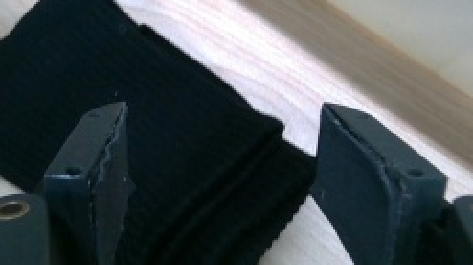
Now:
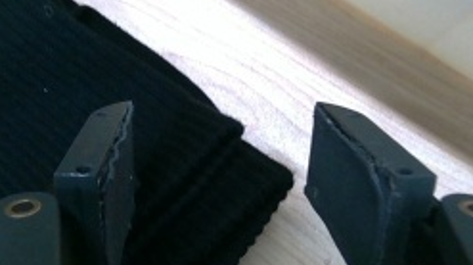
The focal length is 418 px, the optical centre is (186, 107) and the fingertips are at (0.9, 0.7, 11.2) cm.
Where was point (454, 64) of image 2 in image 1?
[460, 86]
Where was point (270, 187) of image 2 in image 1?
[298, 183]
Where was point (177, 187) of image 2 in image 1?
[223, 177]
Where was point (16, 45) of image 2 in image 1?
[94, 55]
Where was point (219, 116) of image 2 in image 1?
[260, 120]
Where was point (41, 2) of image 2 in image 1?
[116, 21]
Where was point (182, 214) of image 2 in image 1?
[227, 200]
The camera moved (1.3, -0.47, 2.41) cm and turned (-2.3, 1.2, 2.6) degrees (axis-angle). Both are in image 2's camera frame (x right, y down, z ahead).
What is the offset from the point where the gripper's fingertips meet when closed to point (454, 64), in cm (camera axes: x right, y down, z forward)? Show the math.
In image 1: (460, 86)
Lens distortion: small
Without the rotation = (460, 86) rotated by (2.3, -1.2, -2.6) degrees = (447, 57)
Disparity in x = 447 − 454 = -7 px, too small to triangulate
Depth ≈ 13.3 cm
Right of the camera = (x − centre x) × depth ÷ focal length = (454 − 186) × 13.3 ÷ 418 = 8.5 cm
Down from the camera = (y − centre y) × depth ÷ focal length = (64 − 107) × 13.3 ÷ 418 = -1.4 cm
Offset = (right, down, depth) − fingertips = (8.5, -1.4, 13.3) − (0.9, 0.7, 11.2) = (7.6, -2.1, 2.1) cm
Would closing now pinch that exact spot? no
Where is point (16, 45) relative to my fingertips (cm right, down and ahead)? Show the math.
In image 1: (94, 55)
Lens distortion: small
Without the rotation = (94, 55) rotated by (2.3, -1.2, -2.6) degrees = (82, 42)
Disparity in x = 82 − 16 = 66 px
Pixels from centre = 82 − 186 = -104 px
Depth = (focal length × move right − pixels from centre × move ahead) ÷ disparity = (418 × 1.3 − (-104) × 2.41) ÷ 66 = (543.4 − (-250.64)) ÷ 66 = 794.04 ÷ 66 = 12.0 cm
Right of the camera = (x − centre x) × depth ÷ focal length = (16 − 186) × 12.0 ÷ 418 = -4.9 cm
Down from the camera = (y − centre y) × depth ÷ focal length = (45 − 107) × 12.0 ÷ 418 = -1.8 cm
Offset = (right, down, depth) − fingertips = (-4.9, -1.8, 12.0) − (0.9, 0.7, 11.2) = (-5.8, -2.5, 0.8) cm
Would closing now pinch that exact spot? no
